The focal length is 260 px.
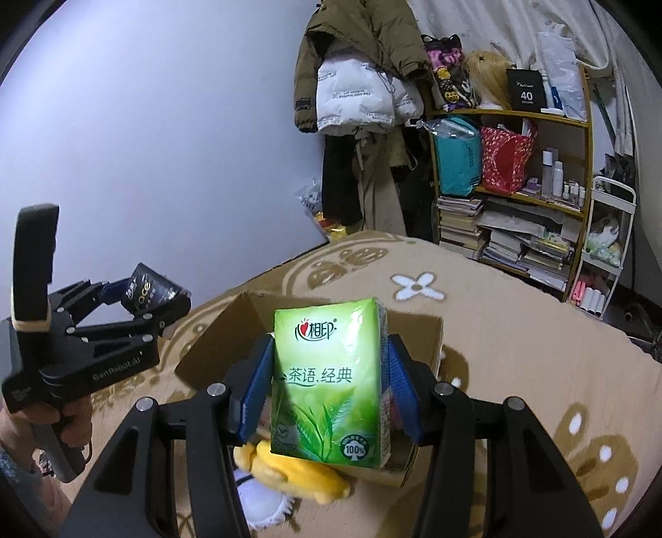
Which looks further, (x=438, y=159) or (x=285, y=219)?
(x=285, y=219)

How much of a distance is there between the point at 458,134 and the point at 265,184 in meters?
0.922

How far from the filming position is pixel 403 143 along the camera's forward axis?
3.391ft

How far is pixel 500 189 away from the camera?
31.03 inches

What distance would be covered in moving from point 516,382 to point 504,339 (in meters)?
0.073

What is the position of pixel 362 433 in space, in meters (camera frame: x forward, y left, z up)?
(0.086, -0.013, -0.062)

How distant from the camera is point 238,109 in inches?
38.59

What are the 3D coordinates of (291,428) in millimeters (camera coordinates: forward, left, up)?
(95, 16, -66)

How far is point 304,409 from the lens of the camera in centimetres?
9.6

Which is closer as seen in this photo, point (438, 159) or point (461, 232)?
point (438, 159)

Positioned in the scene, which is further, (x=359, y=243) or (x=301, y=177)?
(x=301, y=177)

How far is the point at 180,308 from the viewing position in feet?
0.585

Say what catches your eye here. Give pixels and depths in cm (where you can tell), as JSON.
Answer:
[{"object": "white cart", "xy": [608, 232]}, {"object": "green tissue pack", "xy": [329, 380], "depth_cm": 9.7}, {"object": "black pack", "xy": [149, 290], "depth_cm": 18.1}, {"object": "yellow plush toy", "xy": [297, 471], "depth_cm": 15.8}]

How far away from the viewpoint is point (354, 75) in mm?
699

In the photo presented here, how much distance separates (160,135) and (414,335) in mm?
1245

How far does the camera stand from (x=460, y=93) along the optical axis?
72.7 centimetres

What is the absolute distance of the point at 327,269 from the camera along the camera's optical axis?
22.06 inches

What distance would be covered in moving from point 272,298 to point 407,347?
16.4cm
